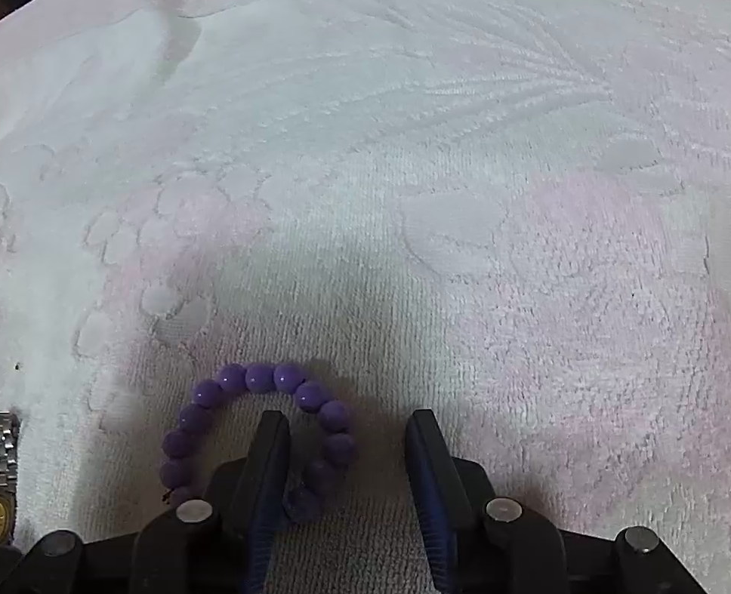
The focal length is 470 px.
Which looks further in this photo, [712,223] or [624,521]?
[712,223]

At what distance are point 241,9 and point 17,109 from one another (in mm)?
279

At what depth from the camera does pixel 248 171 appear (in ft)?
0.614

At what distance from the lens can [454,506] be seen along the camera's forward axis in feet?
0.262

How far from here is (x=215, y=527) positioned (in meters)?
0.075

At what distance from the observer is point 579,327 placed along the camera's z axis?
5.02 inches

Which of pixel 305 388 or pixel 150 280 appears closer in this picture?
pixel 305 388

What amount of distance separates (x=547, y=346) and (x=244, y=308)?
98mm

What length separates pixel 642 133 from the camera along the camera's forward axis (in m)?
0.165

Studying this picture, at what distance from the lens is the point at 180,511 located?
76mm

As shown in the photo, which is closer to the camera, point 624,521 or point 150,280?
point 624,521

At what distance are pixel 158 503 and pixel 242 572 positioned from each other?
0.226ft

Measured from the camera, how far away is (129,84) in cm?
28.9

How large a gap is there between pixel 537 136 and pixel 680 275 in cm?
7.9

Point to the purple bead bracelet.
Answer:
(252,428)

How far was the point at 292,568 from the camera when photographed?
105mm

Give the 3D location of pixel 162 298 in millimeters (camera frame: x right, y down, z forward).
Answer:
(-76, 0, 162)

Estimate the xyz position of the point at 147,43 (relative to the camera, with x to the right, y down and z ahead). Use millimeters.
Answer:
(-179, -214, 315)
